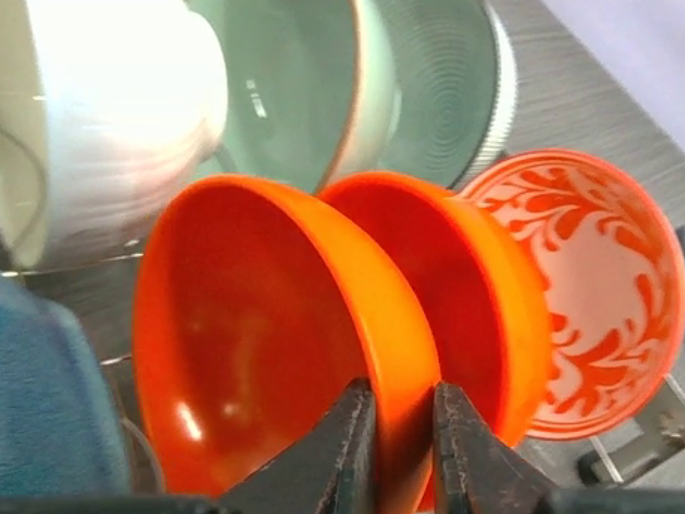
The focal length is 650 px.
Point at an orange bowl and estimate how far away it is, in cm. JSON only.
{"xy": [572, 206], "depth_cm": 27.5}
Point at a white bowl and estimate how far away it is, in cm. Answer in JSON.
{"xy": [88, 57], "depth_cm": 16.5}
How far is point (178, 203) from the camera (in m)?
0.16
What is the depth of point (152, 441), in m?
0.19
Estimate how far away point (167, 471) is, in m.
0.19
